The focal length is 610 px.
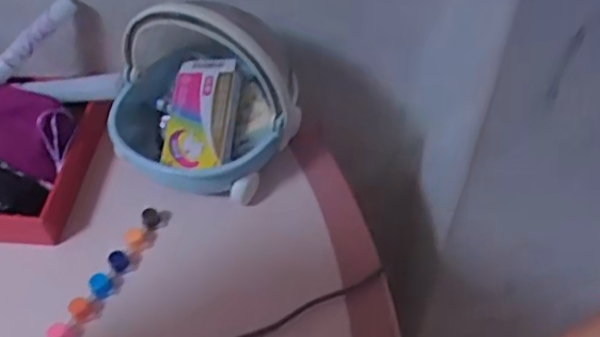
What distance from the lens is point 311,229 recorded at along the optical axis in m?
0.707

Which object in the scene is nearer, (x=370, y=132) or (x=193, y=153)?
(x=193, y=153)

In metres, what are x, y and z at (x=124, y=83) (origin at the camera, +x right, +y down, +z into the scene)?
(-0.193, -0.093, 0.667)

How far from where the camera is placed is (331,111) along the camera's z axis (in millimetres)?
939

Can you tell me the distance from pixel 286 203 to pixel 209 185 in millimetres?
112

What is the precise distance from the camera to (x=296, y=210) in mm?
705

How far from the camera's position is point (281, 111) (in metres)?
0.625

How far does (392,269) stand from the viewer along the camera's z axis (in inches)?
44.49

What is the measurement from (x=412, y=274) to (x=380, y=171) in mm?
216

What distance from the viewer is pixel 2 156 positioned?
679 millimetres

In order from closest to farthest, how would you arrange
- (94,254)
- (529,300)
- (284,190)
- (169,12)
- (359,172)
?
(169,12) < (94,254) < (284,190) < (529,300) < (359,172)

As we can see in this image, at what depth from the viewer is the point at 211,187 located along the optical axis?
2.072 feet

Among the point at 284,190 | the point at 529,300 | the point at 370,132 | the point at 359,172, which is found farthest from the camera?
the point at 359,172

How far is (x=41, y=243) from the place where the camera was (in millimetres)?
623

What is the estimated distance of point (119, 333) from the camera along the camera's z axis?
58.4 centimetres

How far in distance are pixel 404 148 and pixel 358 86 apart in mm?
217

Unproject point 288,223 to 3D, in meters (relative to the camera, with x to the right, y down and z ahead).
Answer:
(-0.013, 0.064, 0.710)

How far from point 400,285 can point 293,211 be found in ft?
1.691

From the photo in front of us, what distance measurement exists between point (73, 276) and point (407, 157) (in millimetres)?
594

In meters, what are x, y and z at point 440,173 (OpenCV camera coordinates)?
(0.250, 0.008, 1.078)

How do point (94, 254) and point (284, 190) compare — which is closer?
point (94, 254)

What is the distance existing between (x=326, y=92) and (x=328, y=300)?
390mm

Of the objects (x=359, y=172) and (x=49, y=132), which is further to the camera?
(x=359, y=172)
